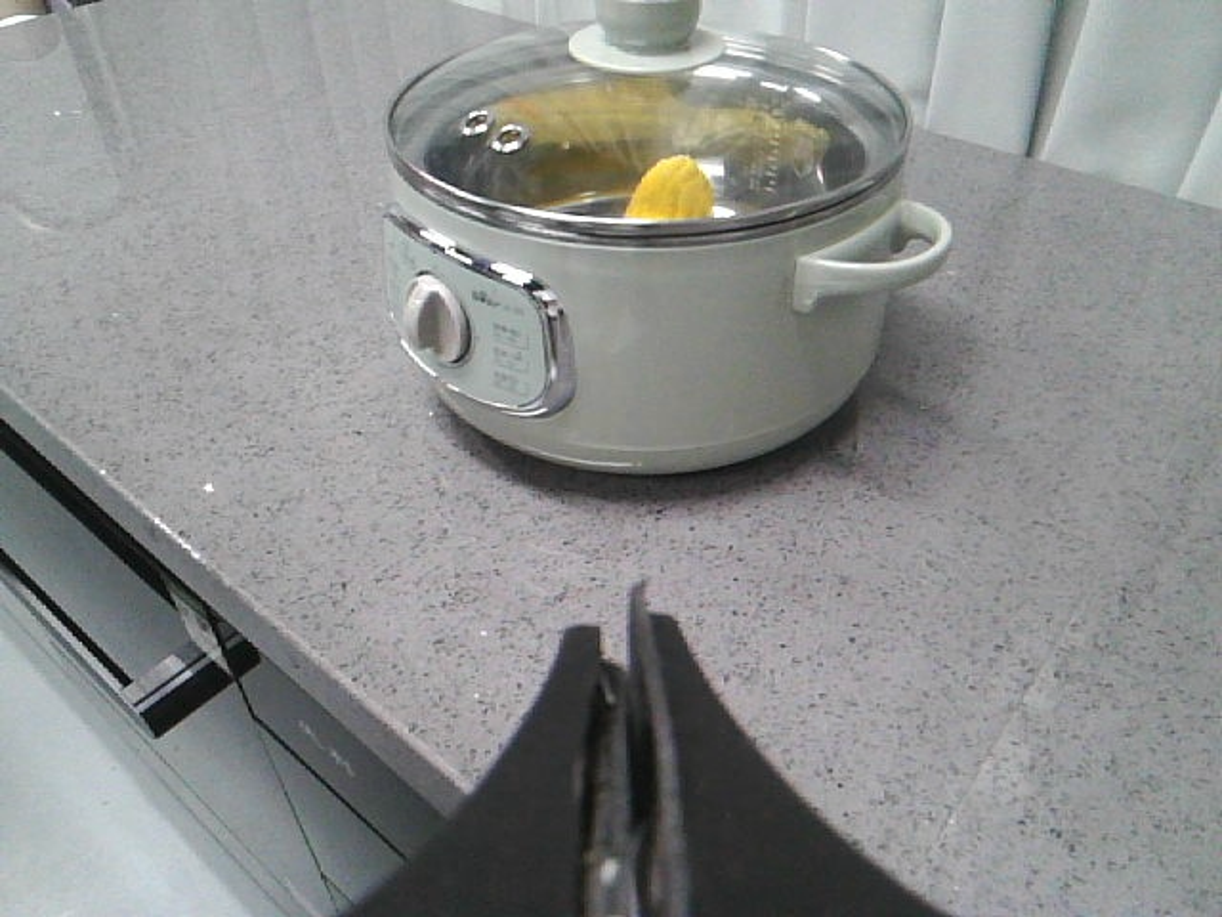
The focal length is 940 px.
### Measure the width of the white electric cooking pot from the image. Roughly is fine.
0.23m

